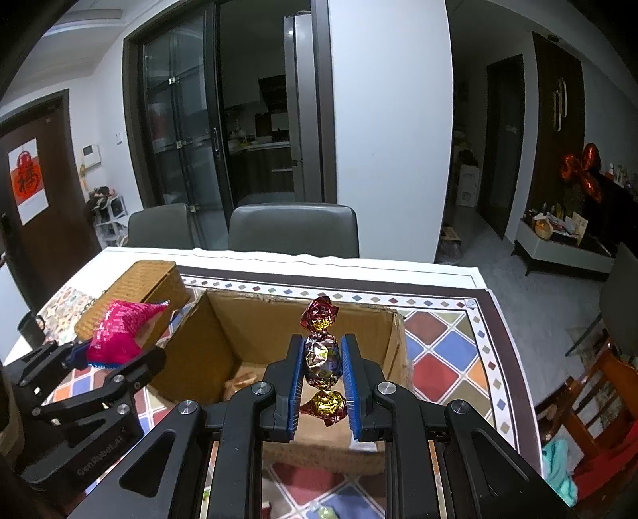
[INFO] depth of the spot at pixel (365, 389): 7.8 centimeters
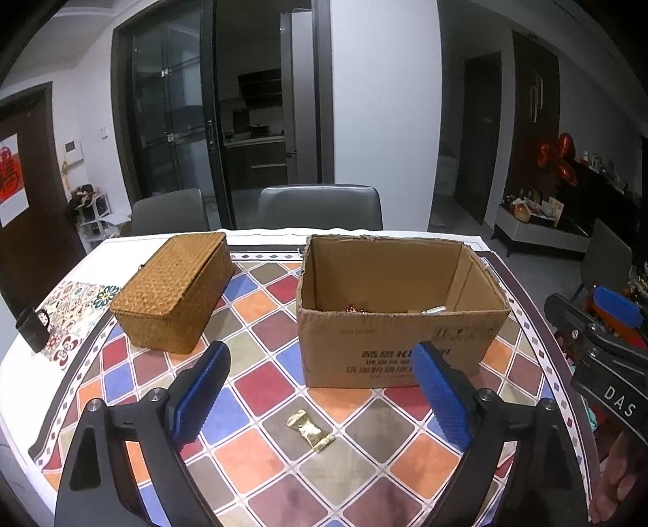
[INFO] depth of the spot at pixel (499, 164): 187.6 centimeters
